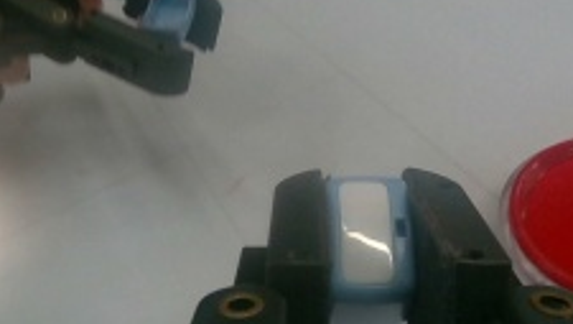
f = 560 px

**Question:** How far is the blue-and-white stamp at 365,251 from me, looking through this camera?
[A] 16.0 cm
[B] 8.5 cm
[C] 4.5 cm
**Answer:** B

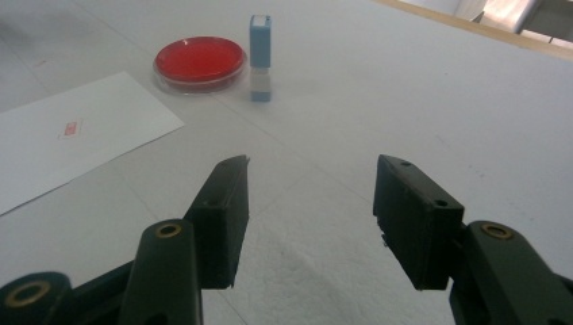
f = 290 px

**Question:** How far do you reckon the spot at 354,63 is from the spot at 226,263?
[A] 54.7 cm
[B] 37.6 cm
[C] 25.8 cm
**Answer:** C

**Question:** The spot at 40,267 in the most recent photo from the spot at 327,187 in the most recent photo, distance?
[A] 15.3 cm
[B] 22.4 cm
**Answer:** A

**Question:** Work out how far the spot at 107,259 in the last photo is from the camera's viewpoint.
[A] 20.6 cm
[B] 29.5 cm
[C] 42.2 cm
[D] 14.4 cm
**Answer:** D

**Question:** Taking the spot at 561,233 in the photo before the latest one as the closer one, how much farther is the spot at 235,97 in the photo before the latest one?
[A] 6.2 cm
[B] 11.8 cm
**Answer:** B

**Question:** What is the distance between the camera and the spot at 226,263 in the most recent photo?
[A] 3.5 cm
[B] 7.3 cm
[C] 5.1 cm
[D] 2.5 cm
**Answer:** B

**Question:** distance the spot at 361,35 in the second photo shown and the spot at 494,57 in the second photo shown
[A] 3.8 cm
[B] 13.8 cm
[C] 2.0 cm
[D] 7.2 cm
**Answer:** B

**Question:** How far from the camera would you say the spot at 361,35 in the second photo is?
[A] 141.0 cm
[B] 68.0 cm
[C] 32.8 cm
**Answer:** C

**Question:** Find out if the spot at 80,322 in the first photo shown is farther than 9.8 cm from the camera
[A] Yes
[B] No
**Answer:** A

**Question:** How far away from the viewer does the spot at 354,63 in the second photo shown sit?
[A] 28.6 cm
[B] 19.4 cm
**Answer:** A

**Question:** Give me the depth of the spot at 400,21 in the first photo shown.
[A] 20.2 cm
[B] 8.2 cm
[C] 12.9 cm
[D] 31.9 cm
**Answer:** D

